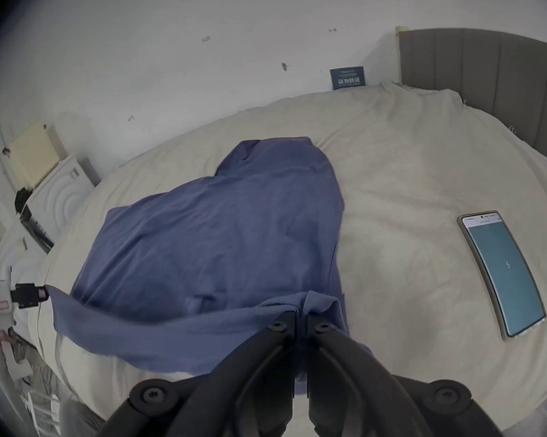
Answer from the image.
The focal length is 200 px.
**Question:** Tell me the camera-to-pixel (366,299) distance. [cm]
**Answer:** 16.9

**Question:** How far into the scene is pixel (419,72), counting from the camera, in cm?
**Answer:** 53.2

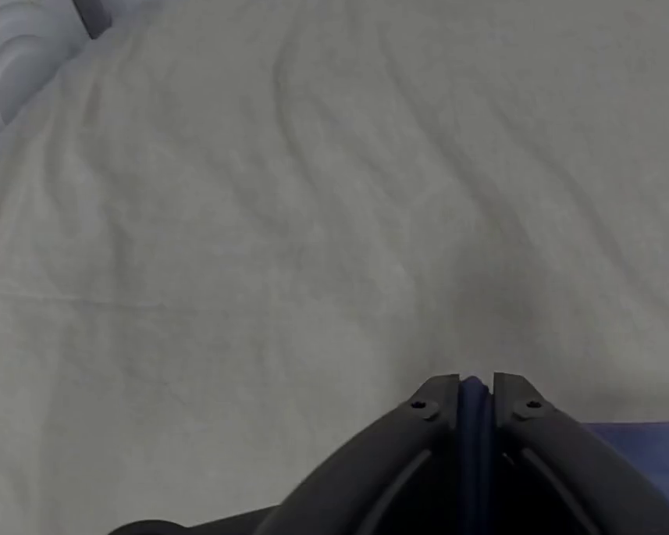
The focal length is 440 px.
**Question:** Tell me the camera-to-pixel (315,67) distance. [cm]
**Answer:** 42.9

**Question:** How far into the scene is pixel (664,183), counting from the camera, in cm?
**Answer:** 22.5

